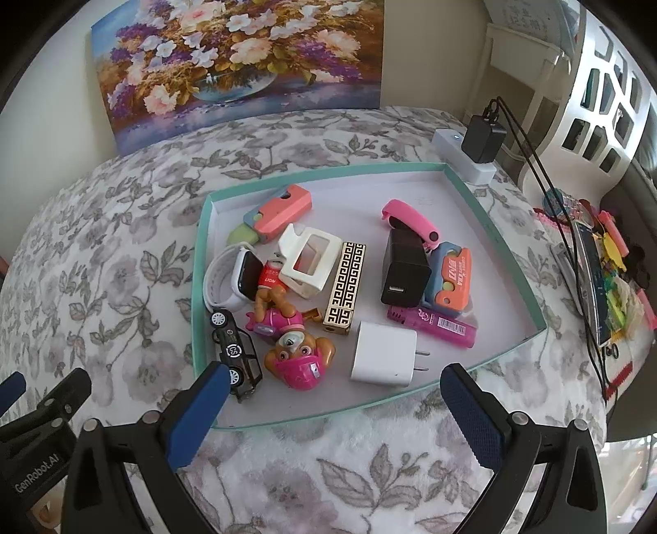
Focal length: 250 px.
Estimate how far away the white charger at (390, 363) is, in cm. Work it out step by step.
Real size: about 4.0 cm
Endpoints: (387, 384), (396, 326)
Apparent size = sqrt((396 - 387)^2 + (384 - 326)^2) = 59 px
Depth = focal length * real size / apparent size = 250 * 4.0 / 59 = 16.9 cm
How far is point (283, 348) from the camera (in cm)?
15.8
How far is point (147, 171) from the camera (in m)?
0.316
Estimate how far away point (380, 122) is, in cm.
37.1
